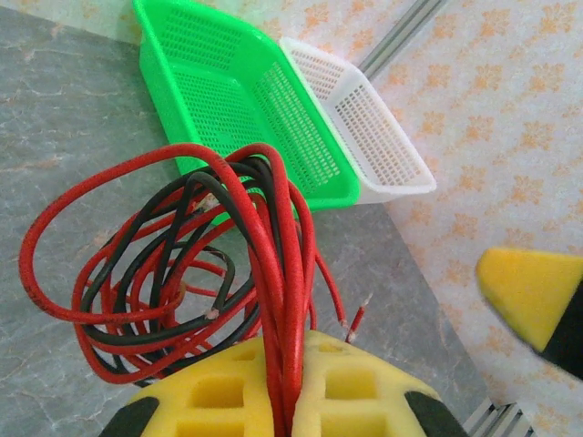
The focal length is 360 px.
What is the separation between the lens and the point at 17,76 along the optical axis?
0.405 m

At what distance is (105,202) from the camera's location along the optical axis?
1.264 feet

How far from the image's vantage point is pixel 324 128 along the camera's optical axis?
563 mm

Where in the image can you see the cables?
[182, 264]

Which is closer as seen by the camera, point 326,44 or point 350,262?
point 350,262

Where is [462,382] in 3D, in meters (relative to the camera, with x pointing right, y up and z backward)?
(0.288, -0.269, -0.584)

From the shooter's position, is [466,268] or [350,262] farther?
[466,268]

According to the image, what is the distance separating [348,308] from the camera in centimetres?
52.0

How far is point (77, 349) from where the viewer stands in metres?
0.299

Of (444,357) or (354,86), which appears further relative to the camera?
(354,86)

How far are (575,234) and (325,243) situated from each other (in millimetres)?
407

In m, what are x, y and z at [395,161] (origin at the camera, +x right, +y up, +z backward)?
(0.228, 0.121, -0.750)

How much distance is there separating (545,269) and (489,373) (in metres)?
0.601

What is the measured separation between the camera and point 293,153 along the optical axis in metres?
0.598

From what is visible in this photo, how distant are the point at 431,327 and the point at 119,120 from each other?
0.583m

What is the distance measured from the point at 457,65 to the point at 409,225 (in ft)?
1.096

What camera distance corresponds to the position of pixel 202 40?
57.9 cm

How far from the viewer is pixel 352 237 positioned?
622 millimetres
